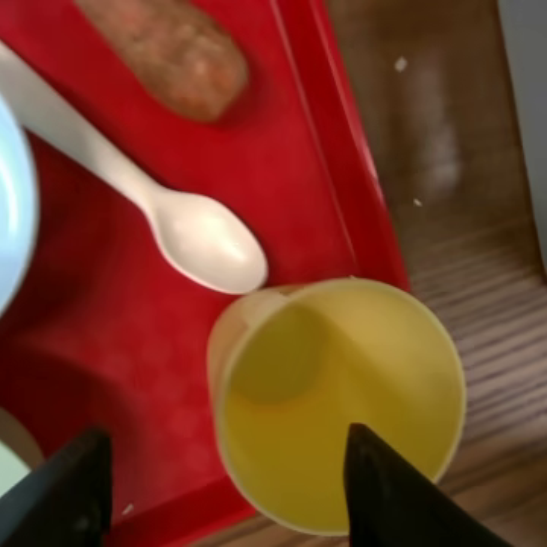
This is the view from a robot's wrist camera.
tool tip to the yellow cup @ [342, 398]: 115 millimeters
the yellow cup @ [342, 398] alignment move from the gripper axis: right by 45 millimeters / down by 60 millimeters
